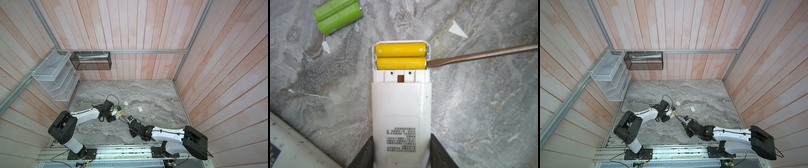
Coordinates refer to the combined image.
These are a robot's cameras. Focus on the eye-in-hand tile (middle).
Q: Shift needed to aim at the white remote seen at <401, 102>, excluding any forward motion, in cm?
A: 0.1cm right / 4.2cm up.
